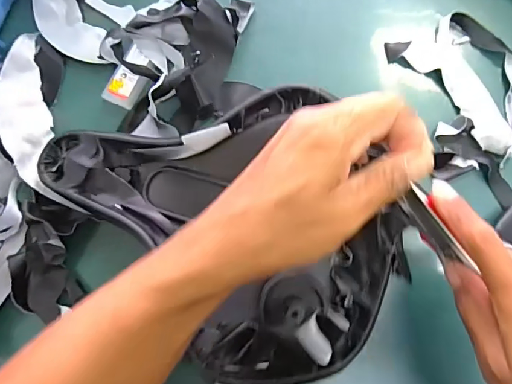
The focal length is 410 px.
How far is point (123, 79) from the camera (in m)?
0.34
